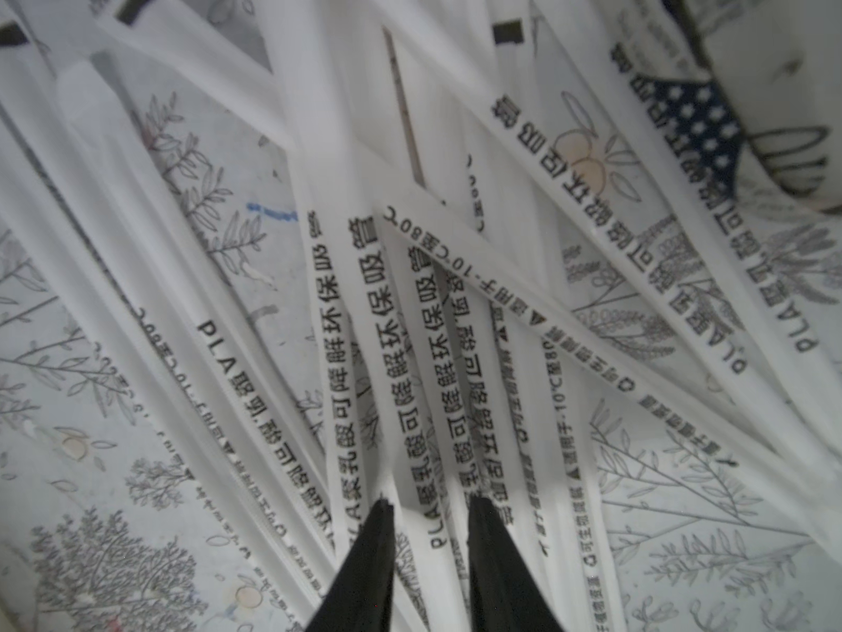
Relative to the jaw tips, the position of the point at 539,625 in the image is lower.
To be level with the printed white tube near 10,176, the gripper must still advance 3.7 cm.
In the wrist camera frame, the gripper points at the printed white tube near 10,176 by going up.
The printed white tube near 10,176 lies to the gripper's left.
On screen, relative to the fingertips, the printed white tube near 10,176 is higher.
